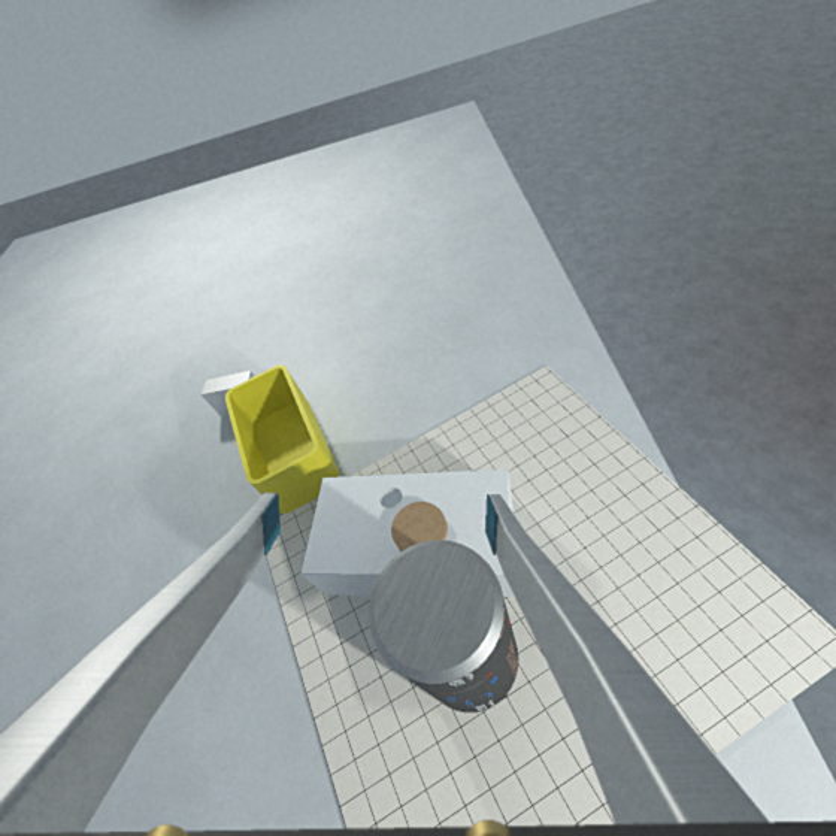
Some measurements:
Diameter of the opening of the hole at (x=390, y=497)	1.8 cm
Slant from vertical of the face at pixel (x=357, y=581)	1°
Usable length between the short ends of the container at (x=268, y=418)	11.8 cm
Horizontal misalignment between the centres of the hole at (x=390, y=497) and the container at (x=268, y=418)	14.5 cm
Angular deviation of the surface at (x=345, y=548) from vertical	90°
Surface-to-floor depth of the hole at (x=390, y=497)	0.7 cm
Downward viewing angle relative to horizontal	50°
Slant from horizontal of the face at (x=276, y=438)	0°
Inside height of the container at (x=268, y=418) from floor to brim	5.1 cm
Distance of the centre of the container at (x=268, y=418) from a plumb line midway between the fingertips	24.0 cm
